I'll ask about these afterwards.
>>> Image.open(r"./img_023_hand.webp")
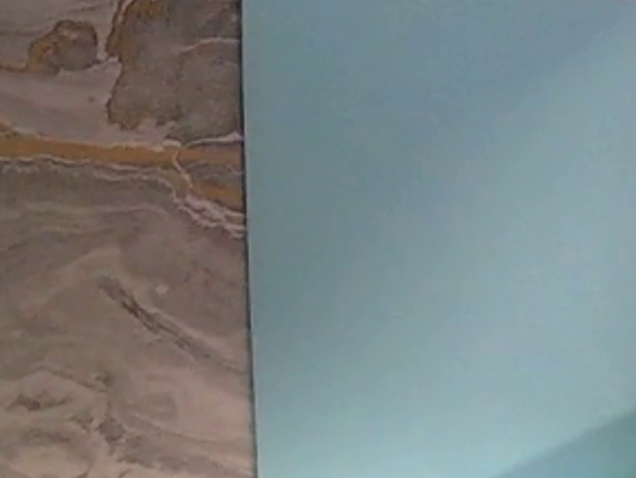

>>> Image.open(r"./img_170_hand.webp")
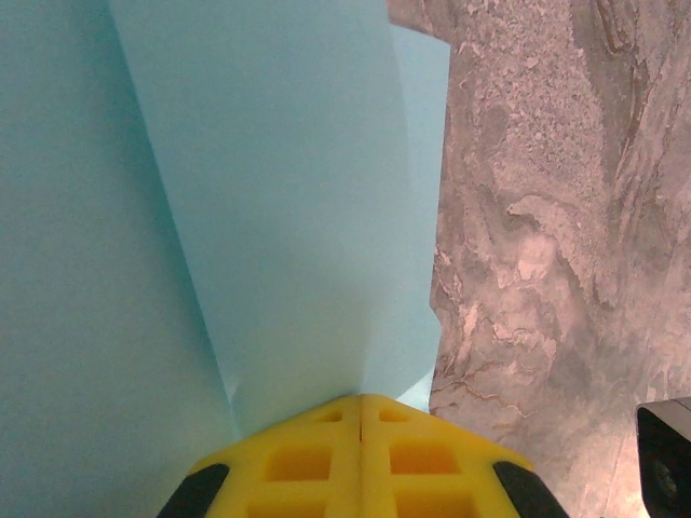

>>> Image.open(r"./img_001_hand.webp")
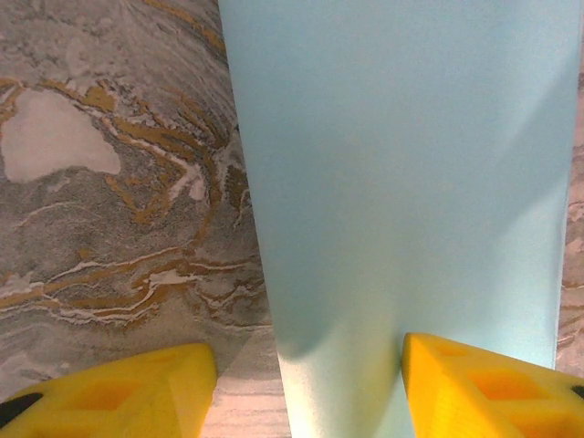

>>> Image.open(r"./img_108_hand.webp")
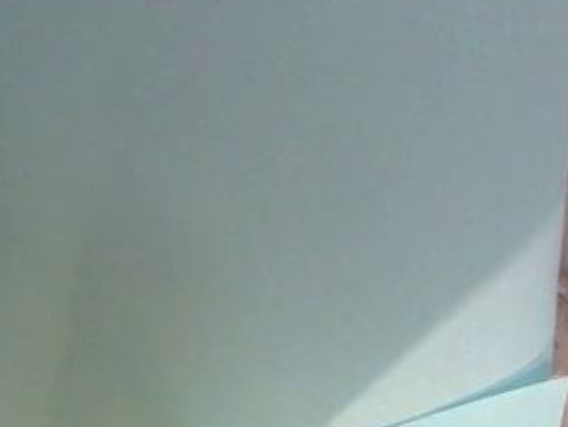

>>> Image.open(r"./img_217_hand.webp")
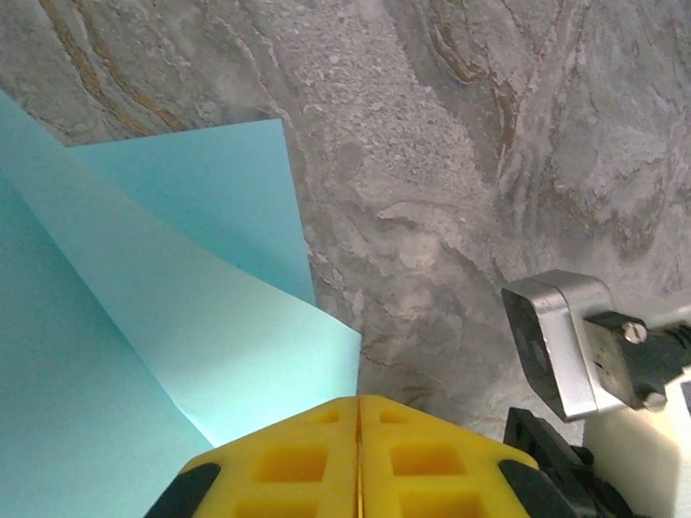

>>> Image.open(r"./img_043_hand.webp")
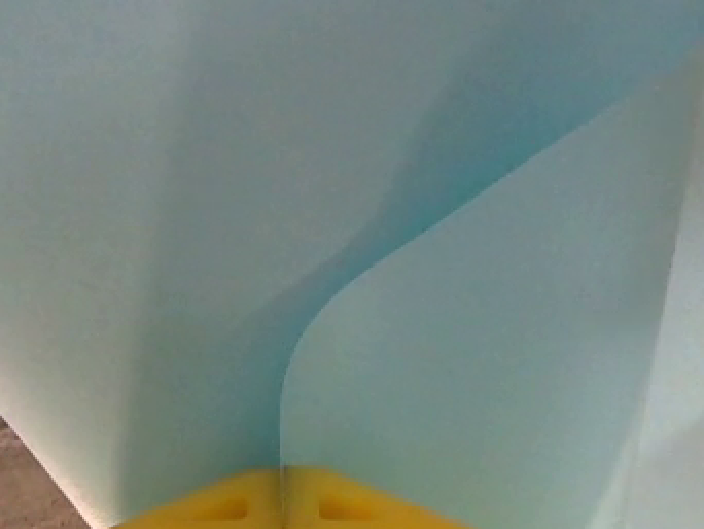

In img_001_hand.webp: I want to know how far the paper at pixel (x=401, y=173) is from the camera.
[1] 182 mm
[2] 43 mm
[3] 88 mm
3
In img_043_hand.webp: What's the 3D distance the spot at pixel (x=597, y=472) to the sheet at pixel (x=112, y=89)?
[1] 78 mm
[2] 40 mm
1
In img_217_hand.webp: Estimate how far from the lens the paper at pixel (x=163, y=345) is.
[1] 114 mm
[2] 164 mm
1
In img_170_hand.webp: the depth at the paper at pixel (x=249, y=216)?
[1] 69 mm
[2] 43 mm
1
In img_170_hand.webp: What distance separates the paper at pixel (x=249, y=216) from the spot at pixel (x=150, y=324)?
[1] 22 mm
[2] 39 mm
1
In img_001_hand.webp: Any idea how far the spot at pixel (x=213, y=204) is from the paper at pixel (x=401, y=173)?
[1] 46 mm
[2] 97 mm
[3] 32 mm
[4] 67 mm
1
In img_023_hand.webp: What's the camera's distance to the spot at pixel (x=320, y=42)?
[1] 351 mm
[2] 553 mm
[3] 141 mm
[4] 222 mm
3
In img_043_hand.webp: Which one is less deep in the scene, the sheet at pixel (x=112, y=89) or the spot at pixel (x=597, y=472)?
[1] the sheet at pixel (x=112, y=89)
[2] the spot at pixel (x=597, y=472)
1
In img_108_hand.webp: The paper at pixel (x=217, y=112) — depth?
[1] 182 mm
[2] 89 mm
2
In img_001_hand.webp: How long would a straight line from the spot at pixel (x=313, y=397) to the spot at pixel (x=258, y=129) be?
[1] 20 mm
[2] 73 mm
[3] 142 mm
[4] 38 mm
2
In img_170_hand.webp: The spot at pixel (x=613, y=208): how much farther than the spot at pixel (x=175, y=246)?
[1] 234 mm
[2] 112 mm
2
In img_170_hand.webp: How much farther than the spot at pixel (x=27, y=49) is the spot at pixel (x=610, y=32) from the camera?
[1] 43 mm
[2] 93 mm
2
